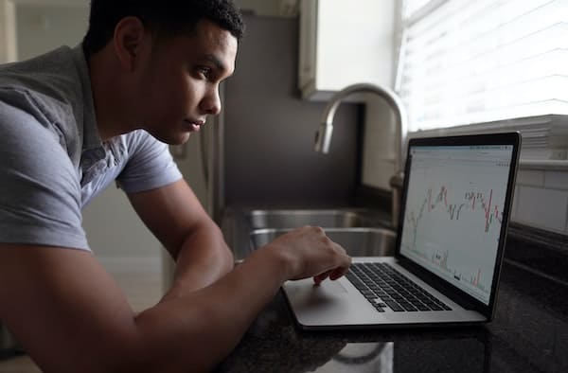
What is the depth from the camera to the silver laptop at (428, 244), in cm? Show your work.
Opposite edges: (283, 285), (498, 285)
Physical size across the line of sight ≈ 32.3 cm
Apparent size = 498 − 283 = 215 px
Focal length ≈ 420 px
Depth = focal length × physical size / apparent size = 420 × 32.3 / 215 = 63.1 cm
